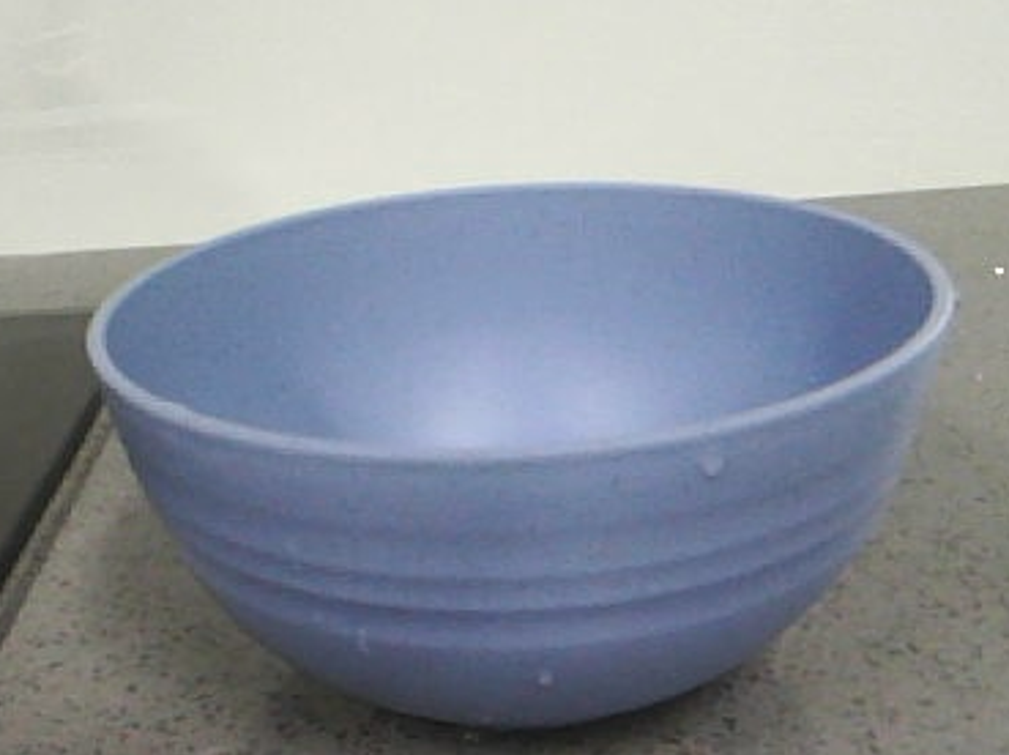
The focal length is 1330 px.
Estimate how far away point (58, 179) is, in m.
0.563
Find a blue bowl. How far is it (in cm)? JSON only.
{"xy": [512, 455], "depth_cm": 19.0}
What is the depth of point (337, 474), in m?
0.196
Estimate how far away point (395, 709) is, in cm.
23.6
